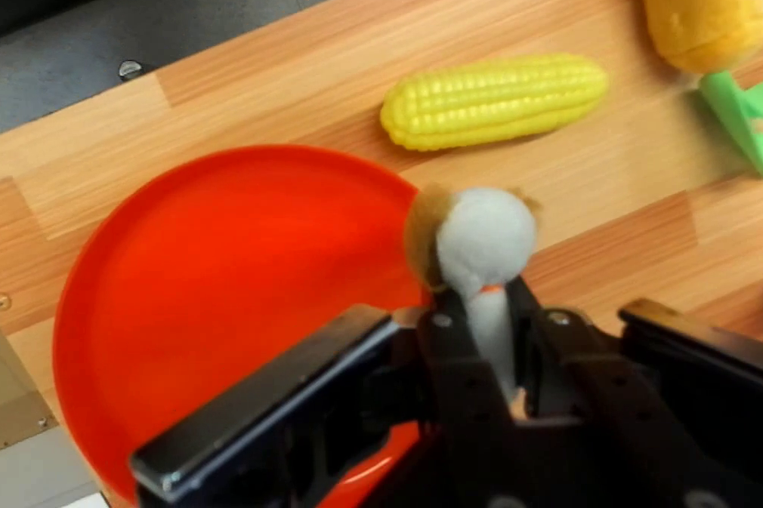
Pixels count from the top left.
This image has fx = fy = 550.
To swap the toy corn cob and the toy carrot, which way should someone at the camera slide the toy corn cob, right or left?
Right.
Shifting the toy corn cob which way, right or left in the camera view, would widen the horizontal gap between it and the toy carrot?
Left.
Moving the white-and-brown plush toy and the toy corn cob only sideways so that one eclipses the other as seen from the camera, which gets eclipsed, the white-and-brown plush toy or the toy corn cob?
The toy corn cob.
